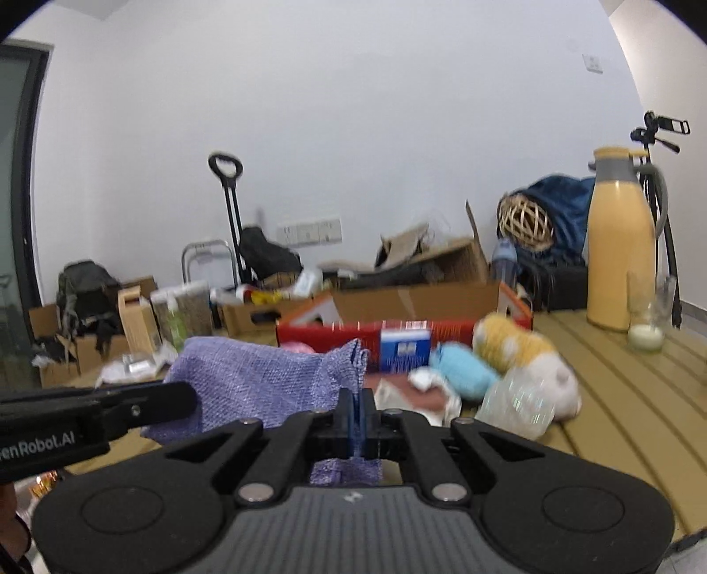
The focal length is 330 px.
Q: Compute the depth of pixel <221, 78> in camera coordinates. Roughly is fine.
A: 107 cm
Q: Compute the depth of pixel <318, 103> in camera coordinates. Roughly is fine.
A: 105 cm
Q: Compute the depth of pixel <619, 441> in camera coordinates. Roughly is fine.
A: 20 cm
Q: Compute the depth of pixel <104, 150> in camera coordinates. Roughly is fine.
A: 125 cm
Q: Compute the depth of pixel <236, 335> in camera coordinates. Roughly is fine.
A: 67 cm
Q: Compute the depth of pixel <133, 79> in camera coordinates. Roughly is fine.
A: 111 cm
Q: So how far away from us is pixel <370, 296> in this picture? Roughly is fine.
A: 61 cm
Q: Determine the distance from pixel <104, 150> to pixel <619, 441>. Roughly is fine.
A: 220 cm
